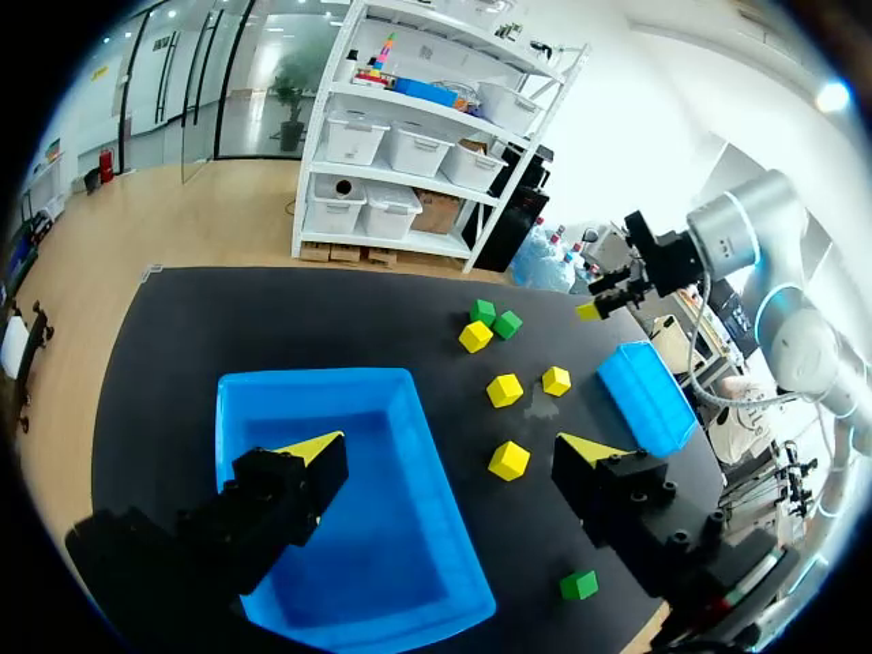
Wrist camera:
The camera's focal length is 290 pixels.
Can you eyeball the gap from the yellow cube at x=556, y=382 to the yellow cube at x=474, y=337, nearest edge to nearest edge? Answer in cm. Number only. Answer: 10.4
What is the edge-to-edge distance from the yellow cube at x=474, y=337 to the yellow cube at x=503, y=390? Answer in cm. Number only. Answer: 5.3
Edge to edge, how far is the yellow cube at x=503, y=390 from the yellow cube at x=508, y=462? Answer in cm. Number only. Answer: 5.9
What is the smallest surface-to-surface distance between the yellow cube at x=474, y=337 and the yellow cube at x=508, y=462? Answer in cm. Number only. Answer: 14.0
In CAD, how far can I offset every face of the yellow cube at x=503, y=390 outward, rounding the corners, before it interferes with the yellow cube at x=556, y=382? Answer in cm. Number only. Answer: 7.2
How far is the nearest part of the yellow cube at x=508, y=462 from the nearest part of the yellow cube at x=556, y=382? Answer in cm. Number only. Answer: 13.2
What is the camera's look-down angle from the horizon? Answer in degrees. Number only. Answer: 43
